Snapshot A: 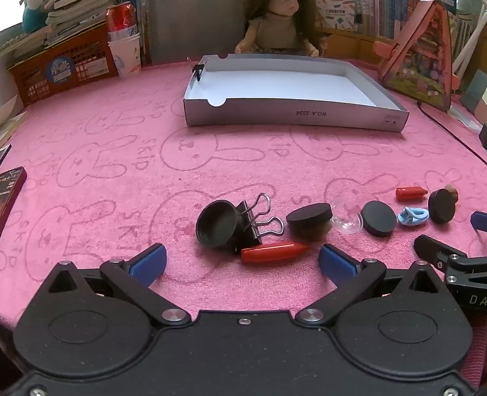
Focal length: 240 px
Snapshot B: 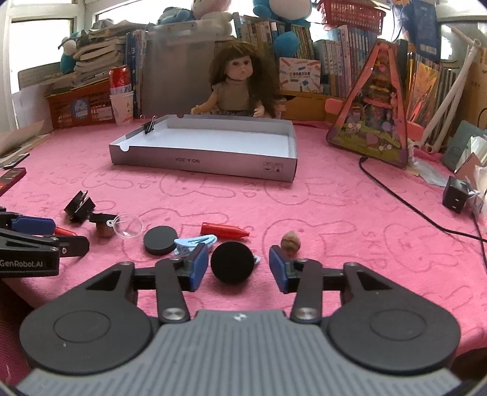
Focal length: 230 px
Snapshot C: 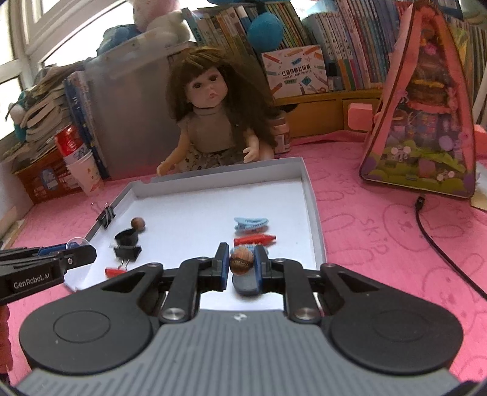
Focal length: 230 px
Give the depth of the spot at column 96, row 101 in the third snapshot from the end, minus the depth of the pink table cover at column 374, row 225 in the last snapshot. 132 millimeters
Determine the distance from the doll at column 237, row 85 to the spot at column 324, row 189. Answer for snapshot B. 361 millimeters
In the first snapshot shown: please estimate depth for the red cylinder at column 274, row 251 149 millimeters
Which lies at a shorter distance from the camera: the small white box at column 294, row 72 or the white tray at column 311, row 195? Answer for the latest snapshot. The white tray
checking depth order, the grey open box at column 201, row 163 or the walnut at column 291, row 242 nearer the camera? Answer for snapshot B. The walnut
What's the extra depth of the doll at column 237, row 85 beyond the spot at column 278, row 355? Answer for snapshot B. 474 millimeters
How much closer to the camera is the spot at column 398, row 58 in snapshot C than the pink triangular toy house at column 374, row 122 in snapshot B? 200 millimeters
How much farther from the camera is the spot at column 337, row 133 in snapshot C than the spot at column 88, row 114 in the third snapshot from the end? 91 millimeters
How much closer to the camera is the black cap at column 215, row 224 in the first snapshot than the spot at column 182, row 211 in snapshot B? 86 millimeters
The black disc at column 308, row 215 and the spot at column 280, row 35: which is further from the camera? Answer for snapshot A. The spot at column 280, row 35
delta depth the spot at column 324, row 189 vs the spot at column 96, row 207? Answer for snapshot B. 57 millimeters
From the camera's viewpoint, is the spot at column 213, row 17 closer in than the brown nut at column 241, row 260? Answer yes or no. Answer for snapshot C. No
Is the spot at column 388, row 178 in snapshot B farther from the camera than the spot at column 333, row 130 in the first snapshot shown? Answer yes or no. Yes
